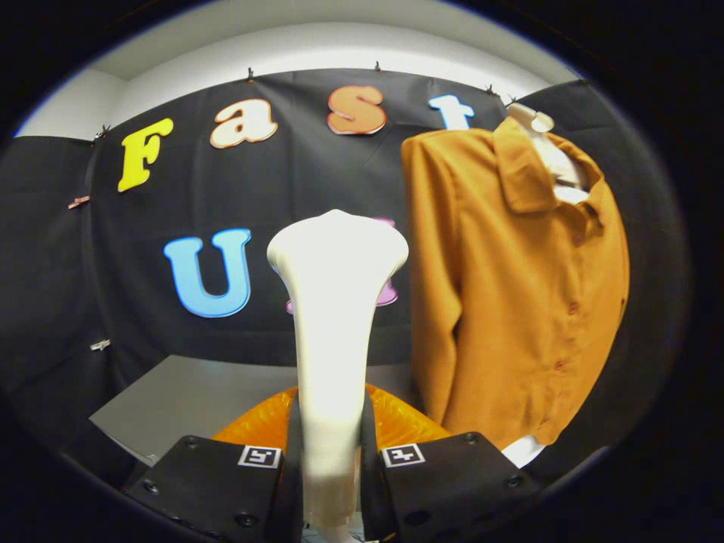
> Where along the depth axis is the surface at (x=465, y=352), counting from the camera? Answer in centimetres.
It's about 22.7 centimetres away.
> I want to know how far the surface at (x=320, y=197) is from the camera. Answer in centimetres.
It's 69.7 centimetres away.
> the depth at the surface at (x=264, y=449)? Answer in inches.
Estimated at 2.3 inches.
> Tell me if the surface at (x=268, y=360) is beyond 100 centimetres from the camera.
no
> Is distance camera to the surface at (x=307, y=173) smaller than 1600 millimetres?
yes
